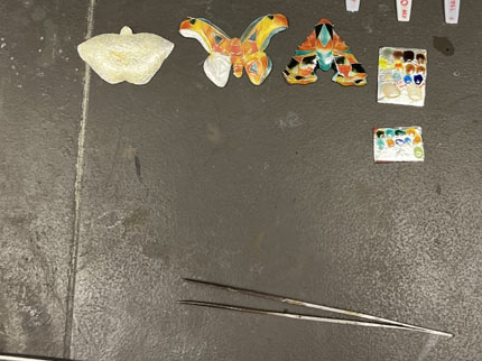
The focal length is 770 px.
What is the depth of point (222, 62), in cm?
56.9
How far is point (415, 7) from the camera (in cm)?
59.3
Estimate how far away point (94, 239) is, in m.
0.54
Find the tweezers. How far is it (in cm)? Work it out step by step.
Pixel: (346, 321)
Edges: (178, 301), (452, 334)
Apparent span = sqrt((452 - 178)^2 + (334 - 301)^2) = 276 px
True span ≈ 19.3 cm
Depth = focal length * true span / apparent span = 770 * 19.3 / 276 = 53.8 cm
